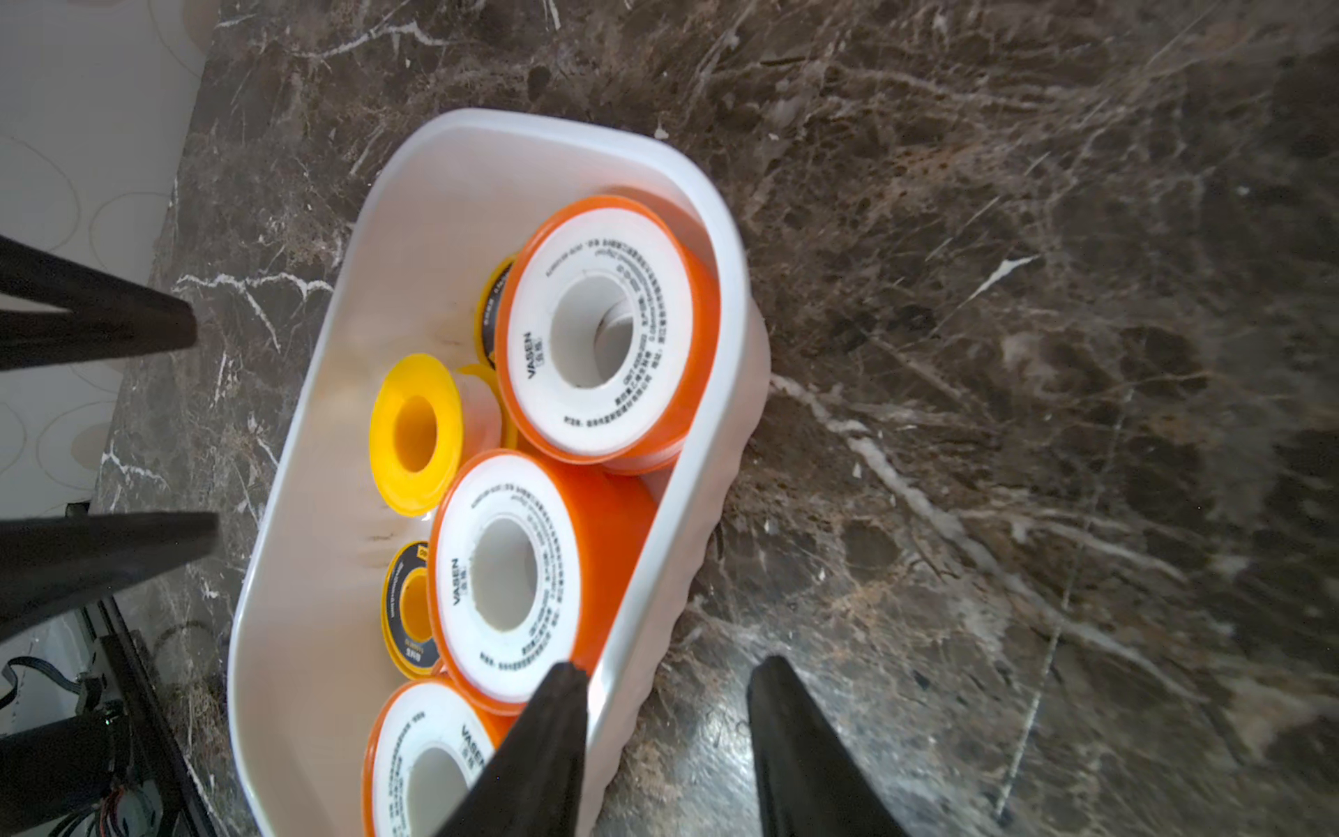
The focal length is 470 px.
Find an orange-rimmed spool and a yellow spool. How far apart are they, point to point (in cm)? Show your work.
Orange-rimmed spool: pixel (541, 527), depth ≈ 13.8 cm
Yellow spool: pixel (434, 411), depth ≈ 17.5 cm
Difference in the image plane ≈ 5.9 cm
Depth difference = 17.5 − 13.8 = 3.7 cm
Straight-line distance = √(difference in the image plane² + depth difference²) = √(5.9² + 3.7²) = 7.0 cm
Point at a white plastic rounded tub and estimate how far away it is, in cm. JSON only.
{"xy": [485, 172], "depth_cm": 16.9}
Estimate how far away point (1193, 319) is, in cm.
11.6
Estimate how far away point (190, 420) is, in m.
0.396
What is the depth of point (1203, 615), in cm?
11.0
